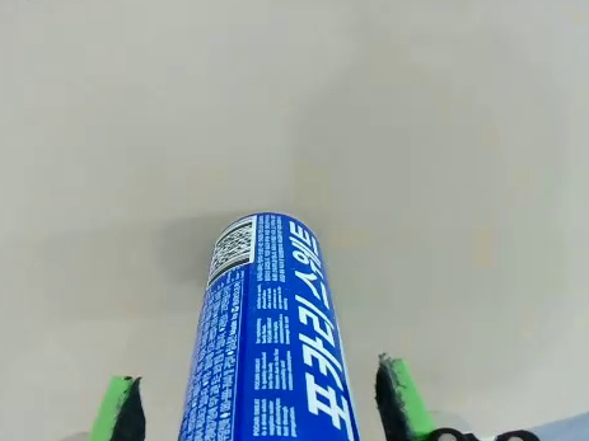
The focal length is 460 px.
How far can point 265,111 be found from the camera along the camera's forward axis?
7.30 inches

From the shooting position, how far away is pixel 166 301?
0.222 metres

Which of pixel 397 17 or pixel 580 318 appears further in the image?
pixel 580 318

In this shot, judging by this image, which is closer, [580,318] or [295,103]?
[295,103]

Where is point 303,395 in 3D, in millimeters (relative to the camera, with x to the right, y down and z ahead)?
(3, 43, 107)

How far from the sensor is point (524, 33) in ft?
0.573

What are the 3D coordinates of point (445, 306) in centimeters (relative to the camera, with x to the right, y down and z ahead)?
(8.2, 4.5, 23.4)

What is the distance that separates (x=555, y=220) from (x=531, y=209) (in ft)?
0.062

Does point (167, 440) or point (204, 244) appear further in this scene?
point (167, 440)

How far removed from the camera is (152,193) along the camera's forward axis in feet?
0.647

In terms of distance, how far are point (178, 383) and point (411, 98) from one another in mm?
197

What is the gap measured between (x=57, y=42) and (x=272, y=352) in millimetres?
153

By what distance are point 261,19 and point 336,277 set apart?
0.125 meters

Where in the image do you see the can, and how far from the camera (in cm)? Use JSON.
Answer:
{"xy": [270, 323], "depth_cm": 12.9}

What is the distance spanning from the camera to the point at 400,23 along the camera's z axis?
172 mm

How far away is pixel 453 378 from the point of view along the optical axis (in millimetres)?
259

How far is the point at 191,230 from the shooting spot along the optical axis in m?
0.206

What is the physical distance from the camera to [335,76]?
0.181m
